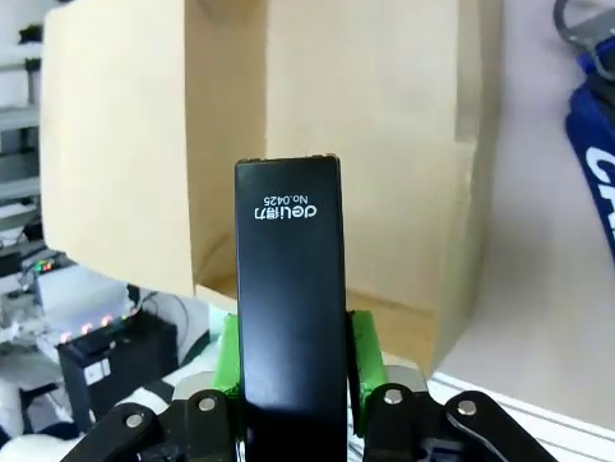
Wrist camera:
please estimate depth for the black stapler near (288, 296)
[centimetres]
11.3 cm.
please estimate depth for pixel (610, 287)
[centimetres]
24.7 cm.
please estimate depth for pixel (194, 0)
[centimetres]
27.9 cm.
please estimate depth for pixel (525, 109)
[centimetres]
25.4 cm.
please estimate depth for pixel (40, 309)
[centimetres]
177.6 cm.
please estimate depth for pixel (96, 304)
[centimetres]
195.7 cm.
